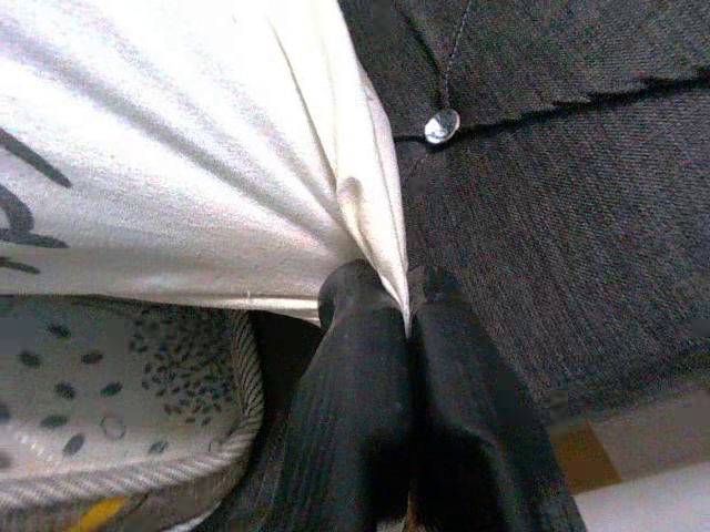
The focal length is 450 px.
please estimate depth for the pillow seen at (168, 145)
91mm
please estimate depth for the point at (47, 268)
102mm
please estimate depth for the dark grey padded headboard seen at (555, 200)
158mm
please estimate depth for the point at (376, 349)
65mm
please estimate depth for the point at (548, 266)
156mm
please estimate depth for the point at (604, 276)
147mm
